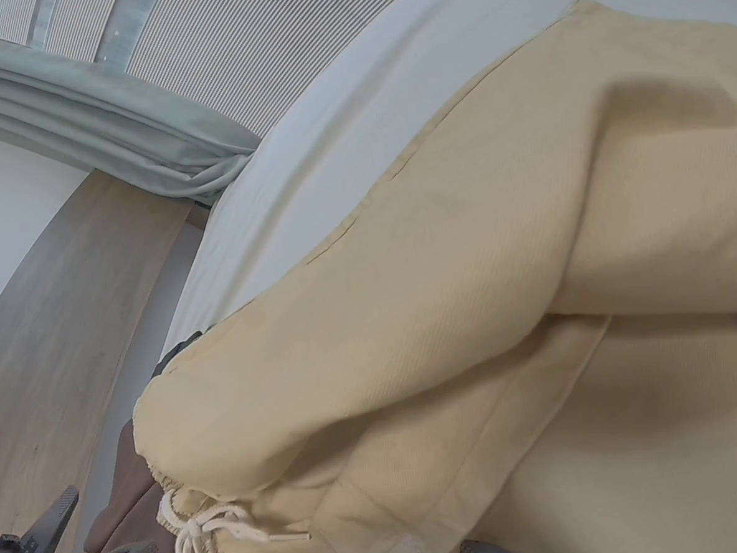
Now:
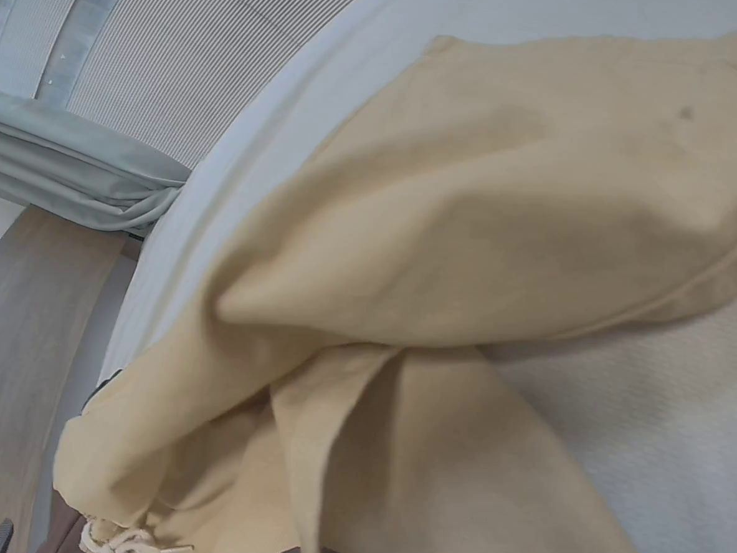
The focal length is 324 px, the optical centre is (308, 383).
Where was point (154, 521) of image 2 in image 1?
[254, 496]
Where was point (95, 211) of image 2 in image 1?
[161, 176]
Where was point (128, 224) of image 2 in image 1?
[195, 190]
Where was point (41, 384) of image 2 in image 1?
[104, 347]
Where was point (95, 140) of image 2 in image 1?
[162, 105]
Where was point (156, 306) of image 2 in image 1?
[239, 267]
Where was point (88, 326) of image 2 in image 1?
[153, 292]
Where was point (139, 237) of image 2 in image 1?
[205, 204]
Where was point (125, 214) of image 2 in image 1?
[193, 180]
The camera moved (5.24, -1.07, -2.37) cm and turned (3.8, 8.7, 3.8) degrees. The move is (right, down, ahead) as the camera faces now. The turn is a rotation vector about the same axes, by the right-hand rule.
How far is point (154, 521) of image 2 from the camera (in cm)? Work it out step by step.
In image 1: (254, 496)
Lens distortion: too large to triangulate
Depth ≈ 20.0 cm
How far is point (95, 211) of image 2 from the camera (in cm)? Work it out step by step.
In image 1: (161, 176)
Lens distortion: too large to triangulate
Depth ≈ 88.7 cm
